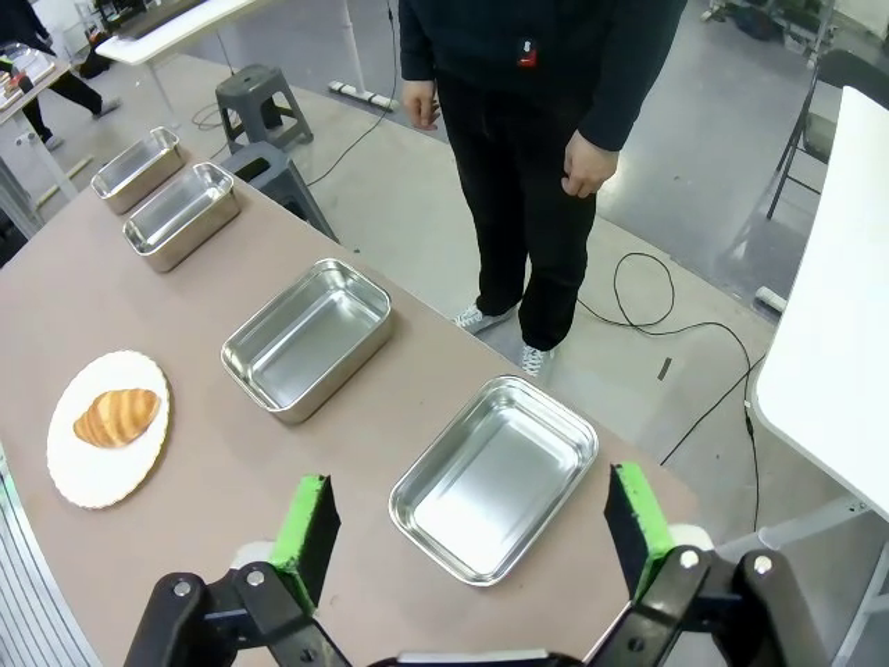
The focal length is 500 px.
I'd like the real length of the container seen at <297, 350>, please.
My estimate is 19.1 cm.
Depth of the container seen at <297, 350> from the viewer?
I'd estimate 58.6 cm.
The bread seen at <118, 416> from the container seen at <297, 350>, distance?
I'd say 24.3 cm.
